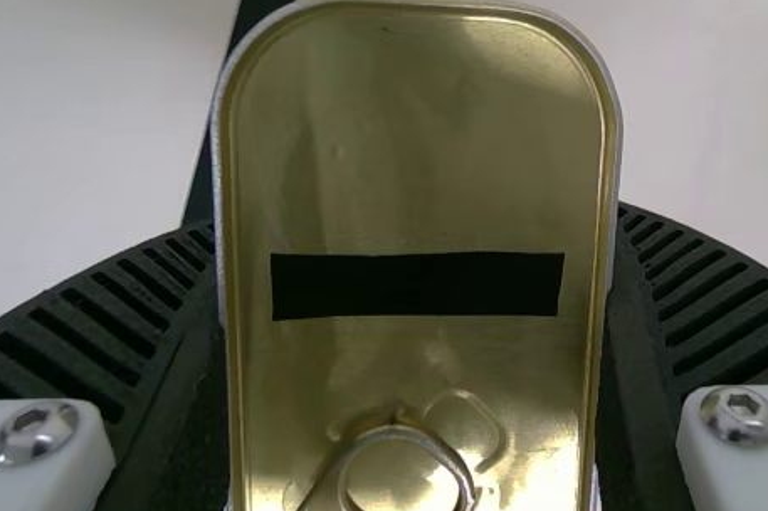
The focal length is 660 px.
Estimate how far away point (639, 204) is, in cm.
27.0
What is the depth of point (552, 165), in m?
0.094
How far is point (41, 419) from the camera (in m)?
0.064
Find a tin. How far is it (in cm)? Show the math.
Position in the image: (415, 162)
Edge pixels: (219, 289), (609, 289)
Span in pixels = 609 - 219 = 390 px
True span ≈ 5.5 cm
Distance from the camera = focal length × true span / span in pixels = 660 × 5.5 / 390 = 9.3 cm
